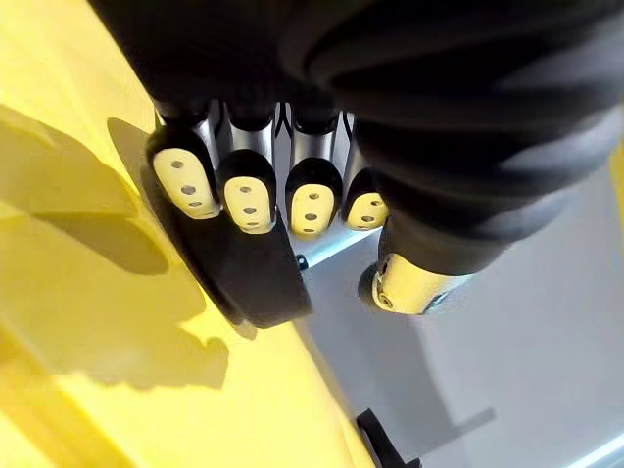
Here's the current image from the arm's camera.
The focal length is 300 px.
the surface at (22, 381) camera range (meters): 0.068
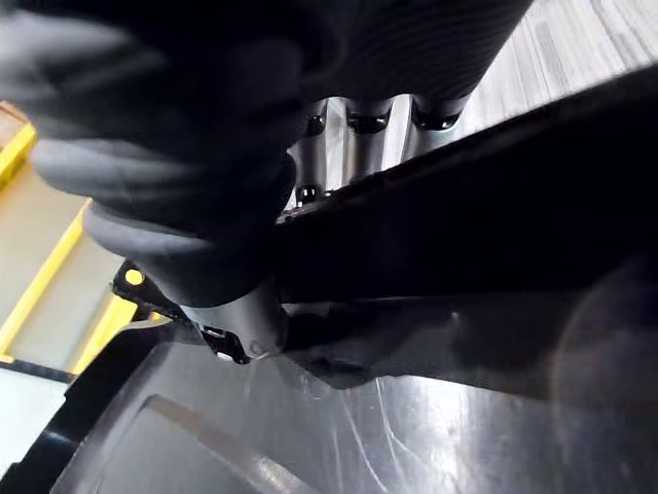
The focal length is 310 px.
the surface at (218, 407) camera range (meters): 0.135
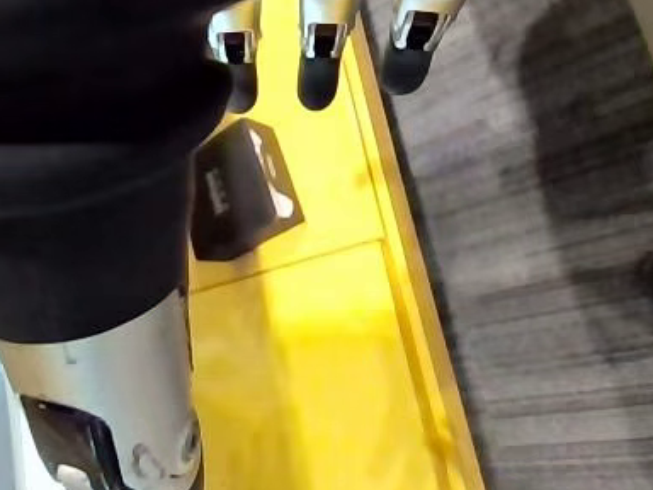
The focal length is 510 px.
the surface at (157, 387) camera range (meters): 0.068
